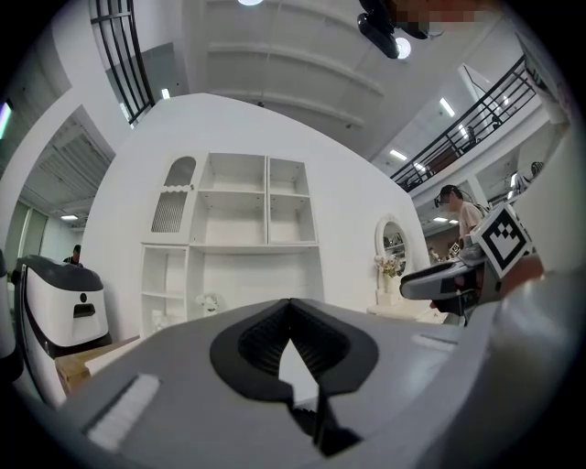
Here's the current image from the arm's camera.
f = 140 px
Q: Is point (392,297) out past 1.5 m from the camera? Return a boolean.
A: false
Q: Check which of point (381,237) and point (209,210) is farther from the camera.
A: point (381,237)
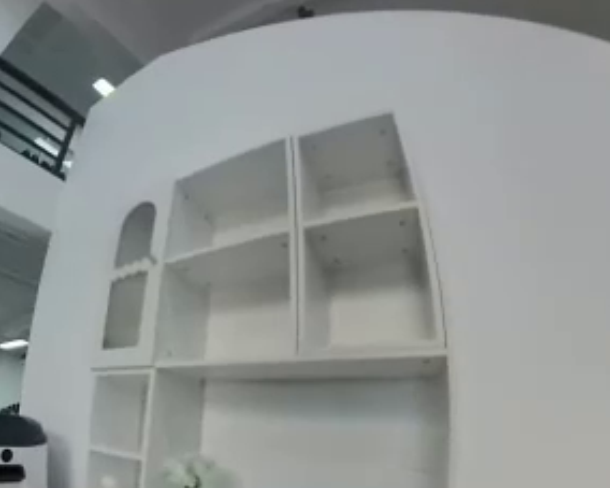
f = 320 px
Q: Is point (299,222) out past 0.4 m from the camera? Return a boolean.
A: true
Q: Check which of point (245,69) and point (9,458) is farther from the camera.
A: point (245,69)
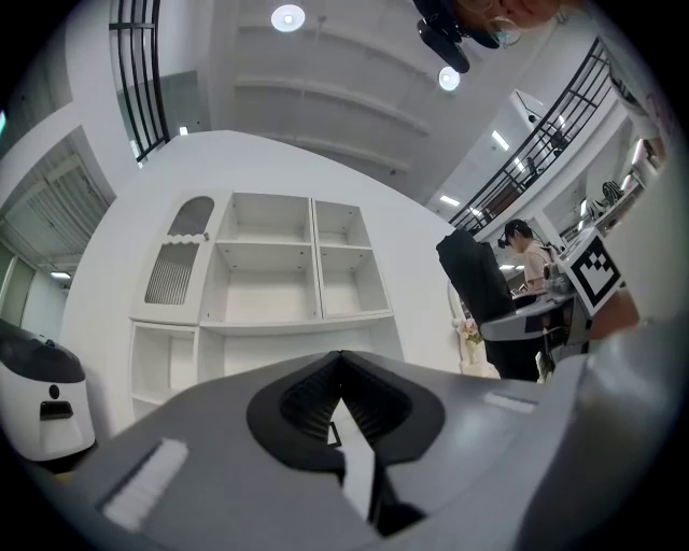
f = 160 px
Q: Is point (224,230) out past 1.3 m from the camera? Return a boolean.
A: false
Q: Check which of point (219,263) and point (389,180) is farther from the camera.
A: point (389,180)
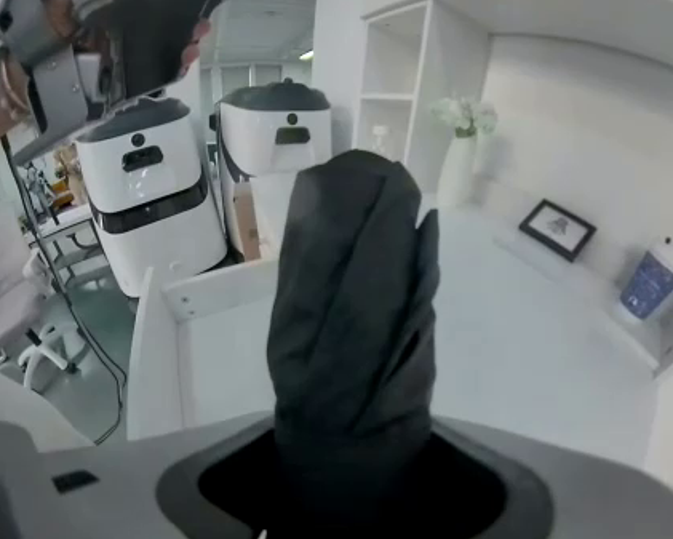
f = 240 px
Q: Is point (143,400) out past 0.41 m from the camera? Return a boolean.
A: false
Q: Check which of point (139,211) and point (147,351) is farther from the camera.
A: point (139,211)
